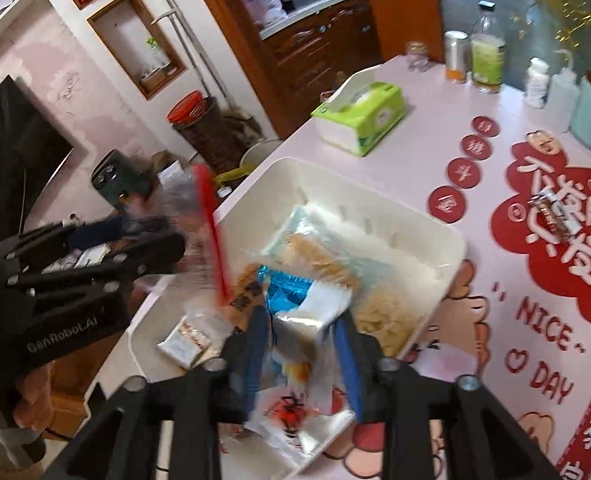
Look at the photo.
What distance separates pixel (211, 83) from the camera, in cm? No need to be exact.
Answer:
120
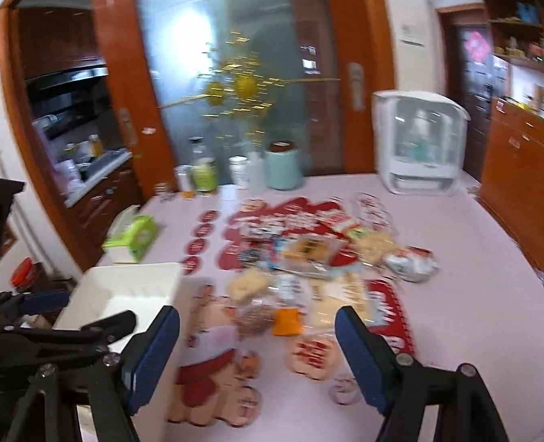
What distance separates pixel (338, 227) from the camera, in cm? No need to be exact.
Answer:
55
